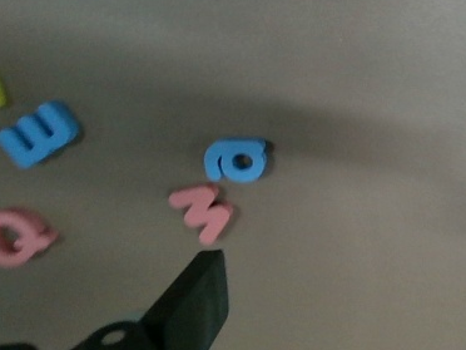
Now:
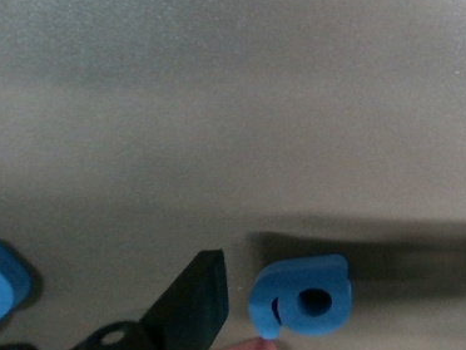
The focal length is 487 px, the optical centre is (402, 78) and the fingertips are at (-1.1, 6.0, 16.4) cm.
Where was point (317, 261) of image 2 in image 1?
[245, 141]
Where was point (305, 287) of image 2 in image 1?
[237, 153]
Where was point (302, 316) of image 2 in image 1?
[235, 170]
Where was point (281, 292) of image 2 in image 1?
[223, 154]
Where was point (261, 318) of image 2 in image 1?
[210, 166]
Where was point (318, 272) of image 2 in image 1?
[246, 146]
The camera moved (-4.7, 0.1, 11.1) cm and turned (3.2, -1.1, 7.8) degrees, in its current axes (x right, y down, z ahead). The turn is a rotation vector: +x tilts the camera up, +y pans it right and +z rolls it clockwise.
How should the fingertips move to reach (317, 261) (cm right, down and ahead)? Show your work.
Same point in image 1: (245, 141)
Lens distortion: small
Corrected for the turn = (245, 141) rotated by (-3.2, 1.1, -7.8) degrees = (266, 189)
Parallax in y = 189 − 261 = -72 px
Pixels from centre = 189 − 78 = 111 px
Depth = (focal length × move down − pixels from centre × move ahead) / parallax = (487 × 0.1 − 111 × 11.1) / (-72) = (48.7 − 1232.1) / (-72) = -1183.4 / (-72) = 16.4 cm
Right of the camera = (x − centre x) × depth / focal length = (317 − 402) × 16.4 / 487 = -2.9 cm
Down from the camera = (y − centre y) × depth / focal length = (261 − 78) × 16.4 / 487 = 6.2 cm
From the fingertips = (right, down, depth) − fingertips = (-2.9, 6.2, 16.4) − (-1.1, 6.0, 16.4) = (-1.8, 0.2, 0.0) cm
Would closing now pinch that exact spot? yes
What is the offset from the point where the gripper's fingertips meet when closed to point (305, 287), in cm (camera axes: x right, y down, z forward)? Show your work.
Same point in image 1: (237, 153)
Lens distortion: small
Corrected for the turn = (237, 153) rotated by (-3.2, 1.1, -7.8) degrees = (259, 202)
Parallax in y = 202 − 287 = -85 px
Pixels from centre = 202 − 78 = 124 px
Depth = (focal length × move down − pixels from centre × move ahead) / parallax = (487 × 0.1 − 124 × 11.1) / (-85) = (48.7 − 1376.4) / (-85) = -1327.7 / (-85) = 15.6 cm
Right of the camera = (x − centre x) × depth / focal length = (305 − 402) × 15.6 / 487 = -3.1 cm
Down from the camera = (y − centre y) × depth / focal length = (287 − 78) × 15.6 / 487 = 6.7 cm
From the fingertips = (right, down, depth) − fingertips = (-3.1, 6.7, 15.6) − (-1.1, 6.0, 16.4) = (-2.0, 0.7, -0.8) cm
Would closing now pinch that exact spot? maybe
